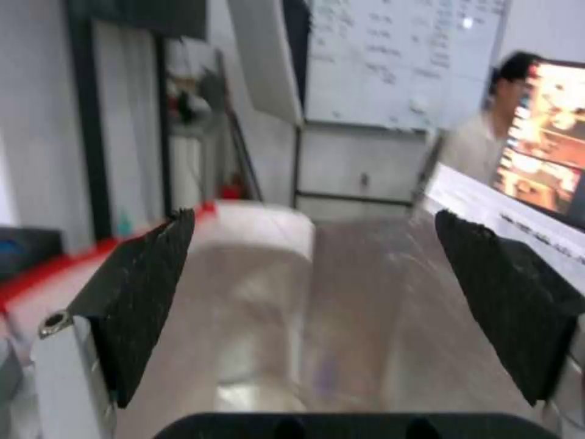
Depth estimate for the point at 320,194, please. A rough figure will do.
~2.9 meters
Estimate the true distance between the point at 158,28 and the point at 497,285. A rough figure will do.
~1.0 meters
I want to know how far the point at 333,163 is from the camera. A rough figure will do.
~2.9 meters
